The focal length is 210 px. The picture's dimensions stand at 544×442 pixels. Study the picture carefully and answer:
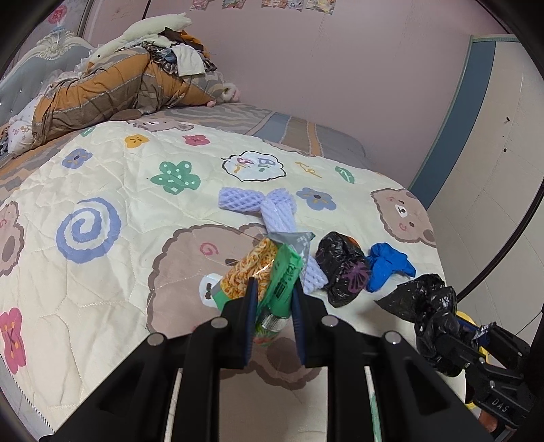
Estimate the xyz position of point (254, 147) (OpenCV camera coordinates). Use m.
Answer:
(-0.051, -0.240, 0.568)

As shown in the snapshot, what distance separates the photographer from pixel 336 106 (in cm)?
134.6

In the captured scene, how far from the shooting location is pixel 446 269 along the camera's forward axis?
90.2cm

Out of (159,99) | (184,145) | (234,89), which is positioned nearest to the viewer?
(184,145)

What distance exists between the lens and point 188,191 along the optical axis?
340 mm

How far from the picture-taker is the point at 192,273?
0.225 metres

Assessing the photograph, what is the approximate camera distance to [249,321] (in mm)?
82

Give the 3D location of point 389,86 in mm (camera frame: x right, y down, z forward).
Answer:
(889, -1101, 1118)

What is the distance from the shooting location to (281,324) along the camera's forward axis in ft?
0.376

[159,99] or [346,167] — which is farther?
[159,99]

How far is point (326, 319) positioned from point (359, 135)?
171.7 cm

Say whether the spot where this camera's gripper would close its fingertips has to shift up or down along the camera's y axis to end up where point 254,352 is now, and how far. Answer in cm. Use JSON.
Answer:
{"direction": "down", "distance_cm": 7.7}

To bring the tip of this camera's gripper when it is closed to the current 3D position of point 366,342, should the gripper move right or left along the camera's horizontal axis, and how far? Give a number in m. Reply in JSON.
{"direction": "right", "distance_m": 0.039}

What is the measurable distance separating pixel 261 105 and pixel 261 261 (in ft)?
5.563

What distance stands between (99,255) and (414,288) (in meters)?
0.366

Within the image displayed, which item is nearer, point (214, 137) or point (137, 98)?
point (214, 137)

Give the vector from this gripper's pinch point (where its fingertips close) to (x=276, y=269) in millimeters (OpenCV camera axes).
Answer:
(3, -13, -13)

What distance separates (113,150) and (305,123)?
1345mm

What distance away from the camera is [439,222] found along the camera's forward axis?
1.077m

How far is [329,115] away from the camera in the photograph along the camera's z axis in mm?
1404

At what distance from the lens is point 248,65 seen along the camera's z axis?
4.145 ft

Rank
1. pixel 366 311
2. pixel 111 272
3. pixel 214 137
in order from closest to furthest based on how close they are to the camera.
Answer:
pixel 111 272
pixel 366 311
pixel 214 137

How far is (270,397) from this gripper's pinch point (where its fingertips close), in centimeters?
10.7

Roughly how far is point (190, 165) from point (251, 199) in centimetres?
16.7

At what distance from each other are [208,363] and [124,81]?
1.149 metres

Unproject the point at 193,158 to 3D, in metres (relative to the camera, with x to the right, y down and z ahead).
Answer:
(-0.167, -0.155, 0.403)

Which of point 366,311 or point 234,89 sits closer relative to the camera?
point 366,311
